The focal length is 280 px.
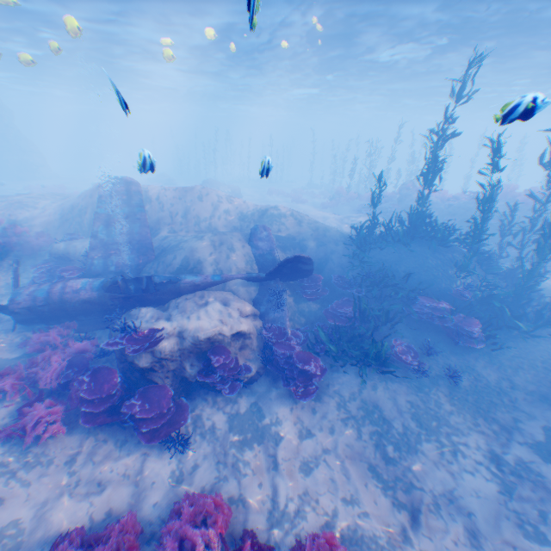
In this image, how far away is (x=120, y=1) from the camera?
51.0 ft

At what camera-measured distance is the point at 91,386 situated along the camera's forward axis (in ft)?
23.2

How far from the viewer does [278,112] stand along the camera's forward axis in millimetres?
57969

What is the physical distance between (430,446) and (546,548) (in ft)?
7.71

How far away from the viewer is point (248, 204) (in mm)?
15625

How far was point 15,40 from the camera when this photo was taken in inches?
888

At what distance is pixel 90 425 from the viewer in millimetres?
6680

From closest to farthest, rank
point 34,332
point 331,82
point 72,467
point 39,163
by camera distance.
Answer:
point 72,467, point 34,332, point 331,82, point 39,163

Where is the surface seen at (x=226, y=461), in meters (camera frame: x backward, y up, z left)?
(-6.97, -4.71, 1.23)

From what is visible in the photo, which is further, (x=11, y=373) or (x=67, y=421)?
(x=11, y=373)

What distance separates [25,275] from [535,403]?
20045 millimetres

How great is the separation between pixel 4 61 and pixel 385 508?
47.6 metres

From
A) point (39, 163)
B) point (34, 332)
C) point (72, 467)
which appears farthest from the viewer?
point (39, 163)

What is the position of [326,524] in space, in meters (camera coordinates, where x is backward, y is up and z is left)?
(-5.75, -5.20, -1.07)

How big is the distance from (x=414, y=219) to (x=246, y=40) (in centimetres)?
1878

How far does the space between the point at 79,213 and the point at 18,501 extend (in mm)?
13776

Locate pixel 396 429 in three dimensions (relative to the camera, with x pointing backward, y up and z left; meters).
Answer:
(-7.61, -4.24, -3.34)

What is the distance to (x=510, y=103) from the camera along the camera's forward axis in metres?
4.15

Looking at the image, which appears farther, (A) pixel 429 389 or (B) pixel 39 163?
(B) pixel 39 163

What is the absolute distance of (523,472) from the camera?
627cm

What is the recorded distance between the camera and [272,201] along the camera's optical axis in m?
32.4

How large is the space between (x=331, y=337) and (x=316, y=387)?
2396 millimetres
